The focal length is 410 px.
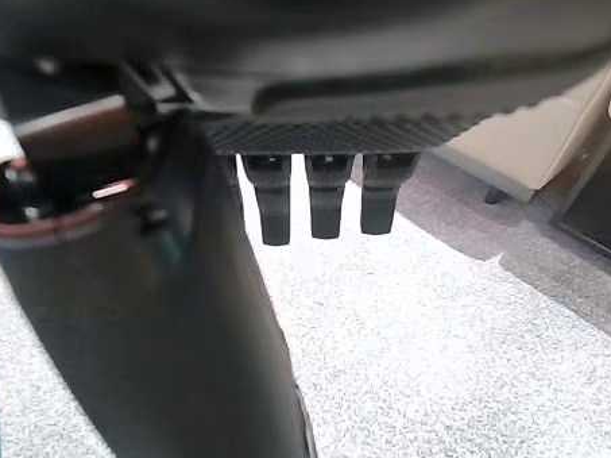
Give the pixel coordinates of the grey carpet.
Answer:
[506,373]

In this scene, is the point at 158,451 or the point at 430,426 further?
the point at 430,426

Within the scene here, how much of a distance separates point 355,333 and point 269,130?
51.3 cm

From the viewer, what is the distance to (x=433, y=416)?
1.530 feet

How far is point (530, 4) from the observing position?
50 mm

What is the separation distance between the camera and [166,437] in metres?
0.07

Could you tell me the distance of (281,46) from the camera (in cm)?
5.2

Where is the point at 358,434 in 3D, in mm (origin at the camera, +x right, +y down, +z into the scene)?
(60, 235, 450)

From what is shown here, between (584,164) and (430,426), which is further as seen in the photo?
(584,164)

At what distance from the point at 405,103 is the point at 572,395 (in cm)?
57.3

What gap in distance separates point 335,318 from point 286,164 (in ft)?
1.58

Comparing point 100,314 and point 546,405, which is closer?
point 100,314

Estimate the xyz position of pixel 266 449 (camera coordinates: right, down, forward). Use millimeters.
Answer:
(-8, 46, 82)

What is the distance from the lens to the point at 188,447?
0.07 meters

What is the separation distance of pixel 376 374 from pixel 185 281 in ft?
1.61

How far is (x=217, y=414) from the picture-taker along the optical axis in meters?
0.07

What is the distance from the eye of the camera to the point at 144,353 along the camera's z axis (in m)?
0.06

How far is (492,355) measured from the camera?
1.736ft
